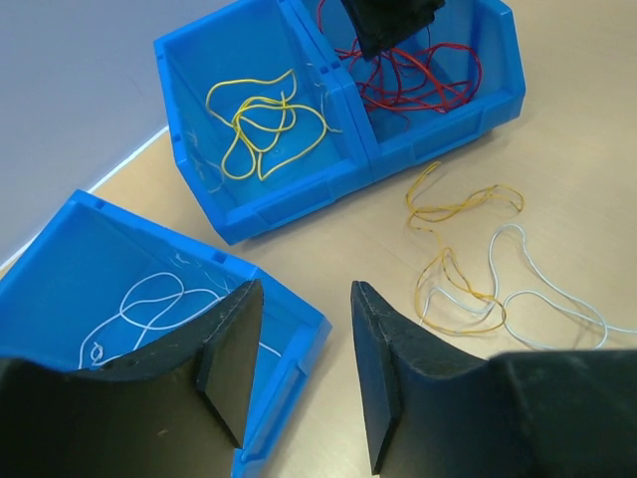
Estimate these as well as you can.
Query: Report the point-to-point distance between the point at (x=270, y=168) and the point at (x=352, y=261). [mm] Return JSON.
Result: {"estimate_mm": 152}
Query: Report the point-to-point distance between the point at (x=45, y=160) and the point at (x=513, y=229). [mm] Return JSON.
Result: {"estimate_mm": 513}
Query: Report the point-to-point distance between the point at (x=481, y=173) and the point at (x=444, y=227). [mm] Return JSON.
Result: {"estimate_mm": 70}
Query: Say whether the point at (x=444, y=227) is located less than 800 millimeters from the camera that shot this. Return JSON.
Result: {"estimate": true}
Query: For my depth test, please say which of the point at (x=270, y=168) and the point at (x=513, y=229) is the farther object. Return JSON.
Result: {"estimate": "point at (x=270, y=168)"}
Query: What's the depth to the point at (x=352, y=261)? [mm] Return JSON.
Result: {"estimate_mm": 364}
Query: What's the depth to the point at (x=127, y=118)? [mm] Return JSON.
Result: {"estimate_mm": 493}
